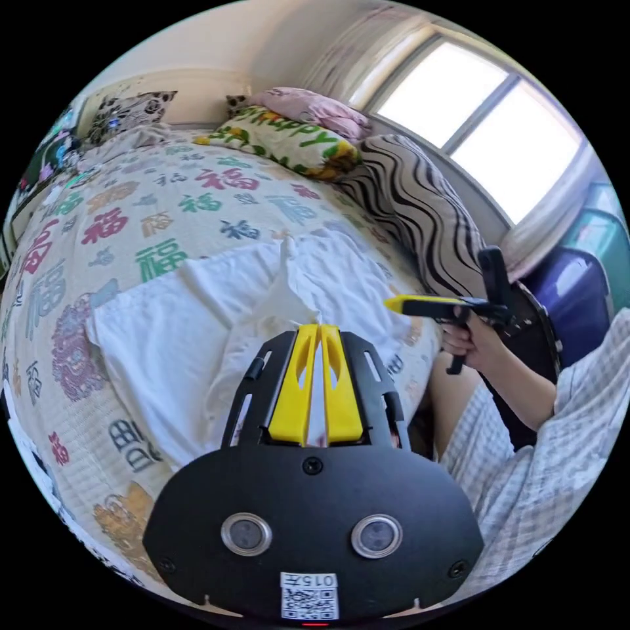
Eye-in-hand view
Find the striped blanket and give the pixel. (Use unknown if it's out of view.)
(420, 209)
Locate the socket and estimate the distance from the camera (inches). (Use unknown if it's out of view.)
unknown
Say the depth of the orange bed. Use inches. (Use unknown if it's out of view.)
unknown
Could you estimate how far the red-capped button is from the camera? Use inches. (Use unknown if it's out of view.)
unknown
